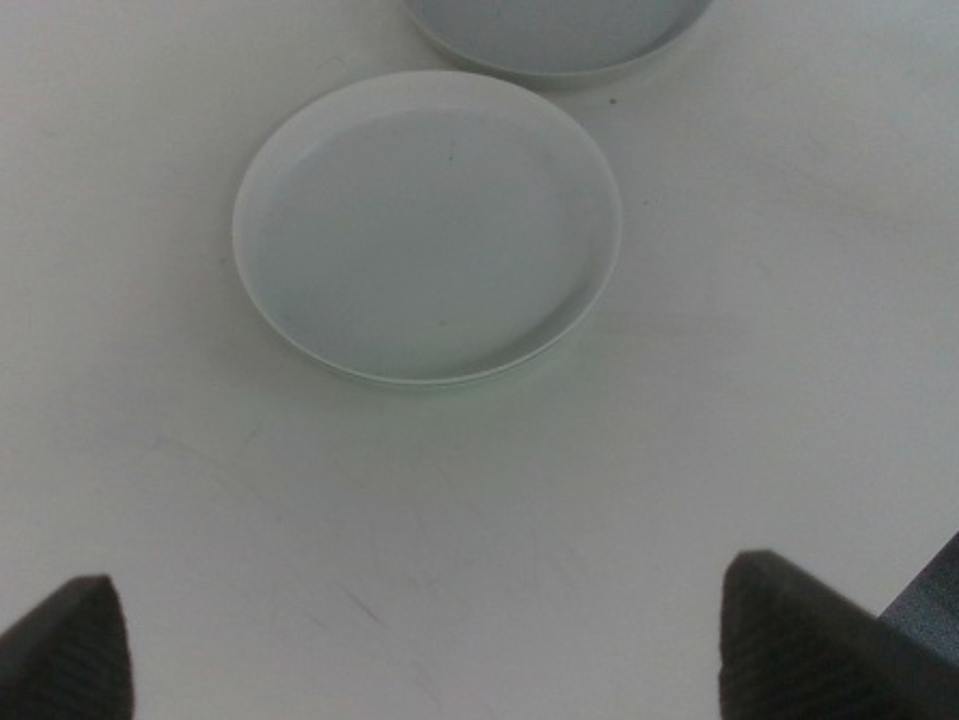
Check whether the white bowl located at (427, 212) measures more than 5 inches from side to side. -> yep
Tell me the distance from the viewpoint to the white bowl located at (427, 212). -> 20.0 inches
